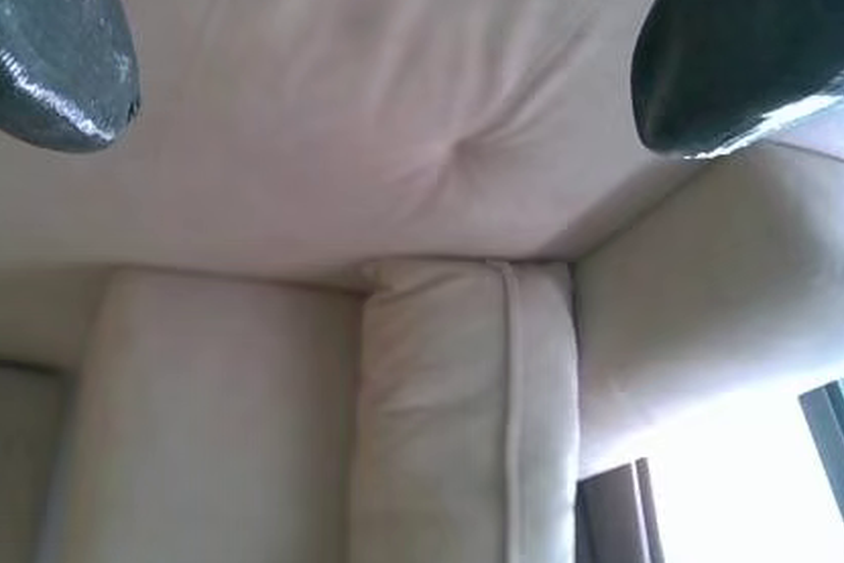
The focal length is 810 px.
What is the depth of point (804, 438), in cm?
112.9
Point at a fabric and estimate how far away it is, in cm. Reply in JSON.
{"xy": [466, 405], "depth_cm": 92.9}
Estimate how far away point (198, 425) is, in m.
0.94
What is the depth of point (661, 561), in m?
1.27
